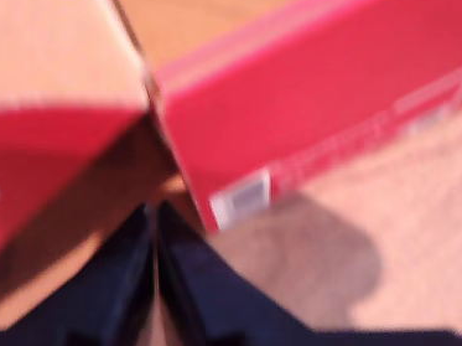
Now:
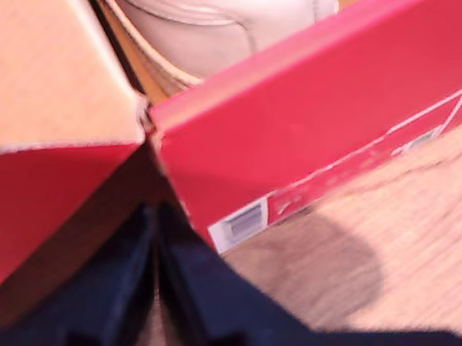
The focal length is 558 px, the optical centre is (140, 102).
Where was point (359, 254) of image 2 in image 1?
[360, 239]
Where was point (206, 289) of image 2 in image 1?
on the gripper
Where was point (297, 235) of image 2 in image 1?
[298, 217]
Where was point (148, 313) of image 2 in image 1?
on the gripper
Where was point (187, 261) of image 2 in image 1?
on the gripper
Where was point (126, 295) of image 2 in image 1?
on the gripper
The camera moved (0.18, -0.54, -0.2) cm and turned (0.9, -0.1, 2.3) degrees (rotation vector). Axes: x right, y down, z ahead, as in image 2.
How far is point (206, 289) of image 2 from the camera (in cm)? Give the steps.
In image 1: it moves with the camera, so can't triangulate
Estimated depth ~ 9.0 cm
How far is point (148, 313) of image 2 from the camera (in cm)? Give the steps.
In image 1: it moves with the camera, so can't triangulate
Estimated depth ~ 11.4 cm
